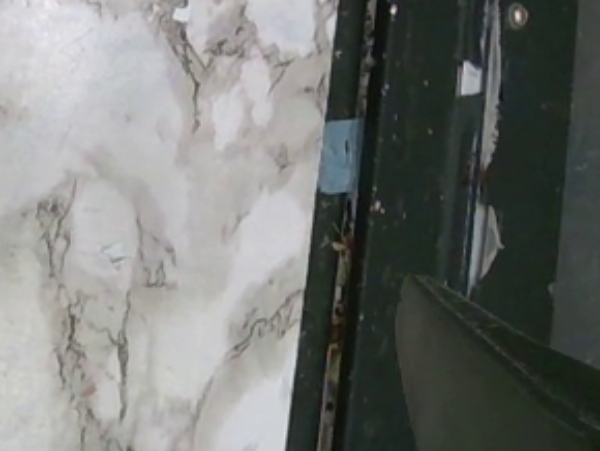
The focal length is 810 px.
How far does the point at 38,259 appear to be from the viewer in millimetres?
275

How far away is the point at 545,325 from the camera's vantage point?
428 millimetres

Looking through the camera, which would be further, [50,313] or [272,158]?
[272,158]

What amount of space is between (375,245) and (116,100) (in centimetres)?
13.6

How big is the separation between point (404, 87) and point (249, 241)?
10.7cm

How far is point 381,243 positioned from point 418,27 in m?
0.100

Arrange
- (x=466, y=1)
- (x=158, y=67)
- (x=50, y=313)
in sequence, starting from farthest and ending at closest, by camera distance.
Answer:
(x=466, y=1) > (x=158, y=67) > (x=50, y=313)

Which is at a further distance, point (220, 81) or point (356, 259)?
point (356, 259)

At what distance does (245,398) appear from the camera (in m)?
0.327

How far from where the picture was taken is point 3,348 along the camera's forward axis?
269mm

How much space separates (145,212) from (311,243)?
7.9cm

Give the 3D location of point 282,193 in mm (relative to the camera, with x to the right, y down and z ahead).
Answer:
(-8, -13, 334)

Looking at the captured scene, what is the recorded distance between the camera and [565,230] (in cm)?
43.4

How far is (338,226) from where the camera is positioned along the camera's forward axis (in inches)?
14.10

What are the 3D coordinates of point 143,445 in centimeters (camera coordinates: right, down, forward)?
(-5.9, 8.3, 30.2)

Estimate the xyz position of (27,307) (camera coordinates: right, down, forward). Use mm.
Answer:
(-94, 28, 274)

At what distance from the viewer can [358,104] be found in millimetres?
363

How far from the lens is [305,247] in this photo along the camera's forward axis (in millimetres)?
342

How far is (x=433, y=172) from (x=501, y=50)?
0.074 meters

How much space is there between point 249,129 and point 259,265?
5.5 centimetres

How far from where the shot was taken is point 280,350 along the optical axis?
1.102 ft

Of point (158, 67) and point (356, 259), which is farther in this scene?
point (356, 259)

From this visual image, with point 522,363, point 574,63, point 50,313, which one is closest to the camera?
point 522,363
